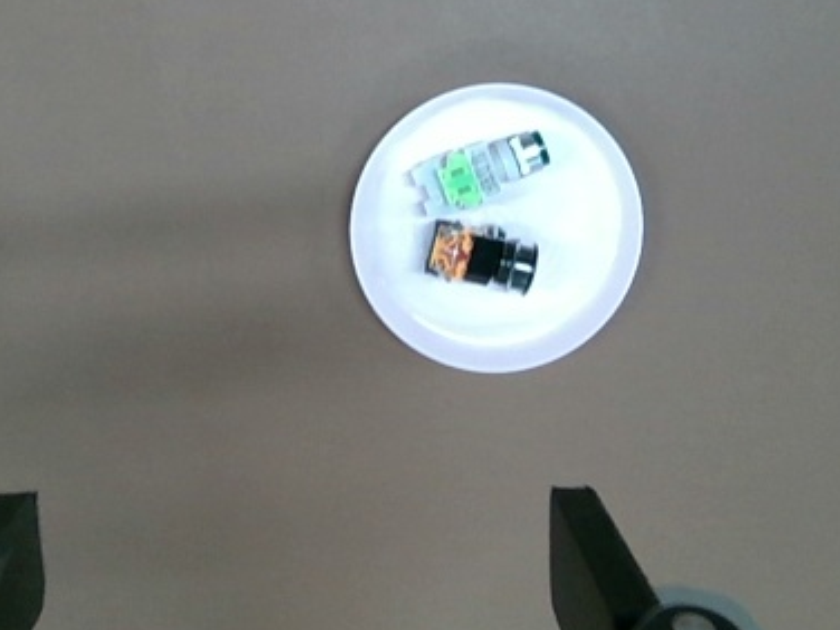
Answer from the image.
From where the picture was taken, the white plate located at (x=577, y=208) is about 559 millimetres away.
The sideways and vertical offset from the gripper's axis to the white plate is 161 millimetres to the right and 2 millimetres up.
